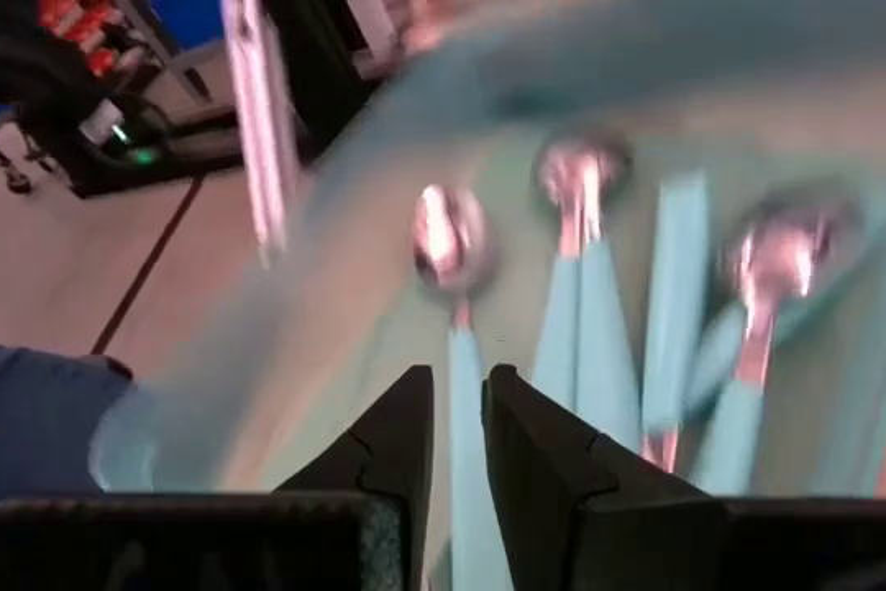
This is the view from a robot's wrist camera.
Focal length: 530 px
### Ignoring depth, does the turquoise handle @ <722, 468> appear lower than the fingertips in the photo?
Yep.

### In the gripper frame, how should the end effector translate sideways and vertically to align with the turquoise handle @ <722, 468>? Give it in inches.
Shift 3.1 in to the right and 1.6 in down.

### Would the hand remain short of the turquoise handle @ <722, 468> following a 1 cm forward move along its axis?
yep

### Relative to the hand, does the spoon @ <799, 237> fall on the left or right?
Right, that's it.

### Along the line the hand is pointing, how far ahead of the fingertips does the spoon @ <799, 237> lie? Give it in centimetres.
Something like 7.9 cm.

